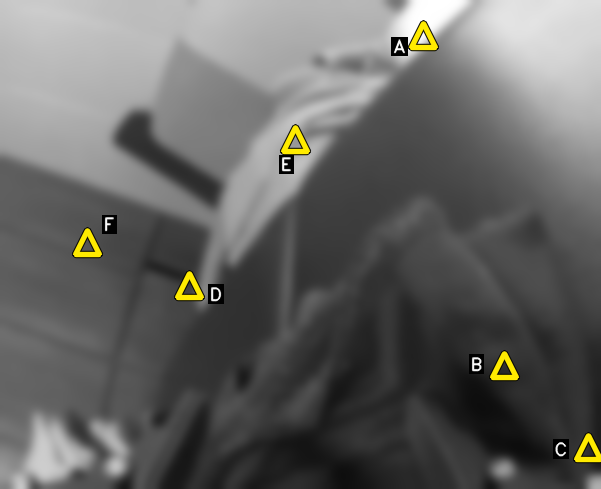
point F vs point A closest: point A
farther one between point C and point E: point E
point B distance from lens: 4 inches
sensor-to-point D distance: 58 inches
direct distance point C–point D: 60 inches
